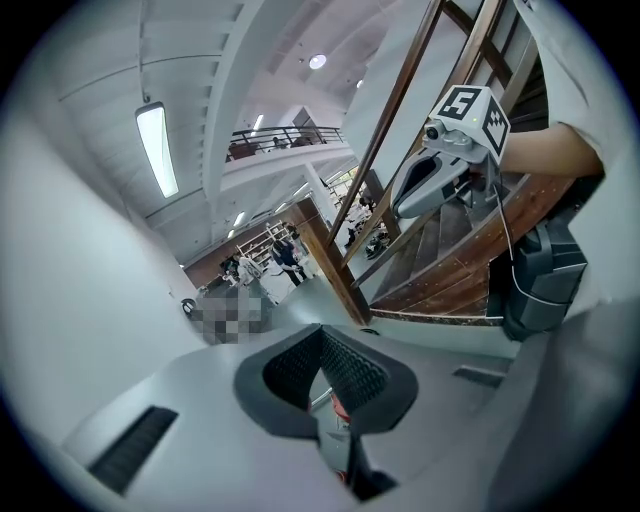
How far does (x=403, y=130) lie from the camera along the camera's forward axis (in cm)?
134.1

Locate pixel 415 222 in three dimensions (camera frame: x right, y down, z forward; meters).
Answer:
(0.452, -0.146, 0.643)

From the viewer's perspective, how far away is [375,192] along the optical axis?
1.969 m

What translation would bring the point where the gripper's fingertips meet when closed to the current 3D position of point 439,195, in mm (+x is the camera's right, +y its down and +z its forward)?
(125, -118, 27)

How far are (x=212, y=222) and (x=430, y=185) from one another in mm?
4674

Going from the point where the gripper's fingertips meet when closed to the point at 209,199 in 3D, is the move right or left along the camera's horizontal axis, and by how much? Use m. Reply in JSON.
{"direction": "left", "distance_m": 1.956}

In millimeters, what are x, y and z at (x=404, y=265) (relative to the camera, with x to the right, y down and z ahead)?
(807, 120, 1340)

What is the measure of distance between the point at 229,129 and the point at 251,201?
11.733 feet

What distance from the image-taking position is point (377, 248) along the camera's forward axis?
8.319 feet

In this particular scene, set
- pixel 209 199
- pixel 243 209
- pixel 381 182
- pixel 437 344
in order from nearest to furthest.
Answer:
pixel 437 344, pixel 381 182, pixel 209 199, pixel 243 209

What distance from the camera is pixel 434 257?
0.860m

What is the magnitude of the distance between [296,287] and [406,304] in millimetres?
2425

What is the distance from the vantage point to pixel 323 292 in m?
2.417

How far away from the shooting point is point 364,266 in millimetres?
2458

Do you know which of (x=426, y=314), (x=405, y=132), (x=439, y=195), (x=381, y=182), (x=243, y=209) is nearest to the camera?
(x=439, y=195)

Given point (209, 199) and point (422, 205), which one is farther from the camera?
point (209, 199)

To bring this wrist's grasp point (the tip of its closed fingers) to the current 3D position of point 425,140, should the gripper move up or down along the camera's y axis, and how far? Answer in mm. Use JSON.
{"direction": "up", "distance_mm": 210}

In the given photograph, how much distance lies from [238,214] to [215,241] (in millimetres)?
2242

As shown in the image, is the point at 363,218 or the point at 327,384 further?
the point at 363,218

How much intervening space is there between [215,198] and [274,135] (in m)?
2.337

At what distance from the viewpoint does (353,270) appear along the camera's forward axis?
2.538 metres

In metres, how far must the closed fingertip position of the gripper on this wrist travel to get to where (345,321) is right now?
1.659

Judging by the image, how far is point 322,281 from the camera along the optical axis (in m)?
2.791

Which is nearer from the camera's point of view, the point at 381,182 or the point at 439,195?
the point at 439,195

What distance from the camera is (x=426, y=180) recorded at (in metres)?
0.146

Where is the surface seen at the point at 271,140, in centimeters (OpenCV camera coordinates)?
(-122.1, -282.1, 317.4)

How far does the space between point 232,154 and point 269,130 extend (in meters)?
1.253
